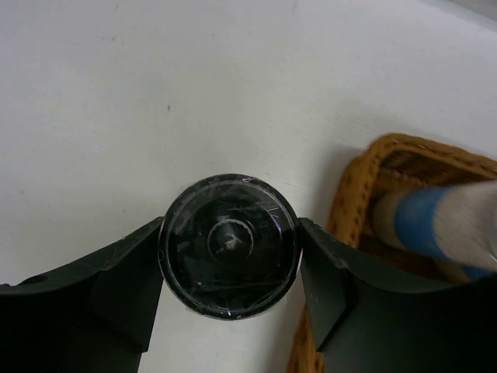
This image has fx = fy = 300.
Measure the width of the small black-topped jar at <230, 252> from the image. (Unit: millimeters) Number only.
59

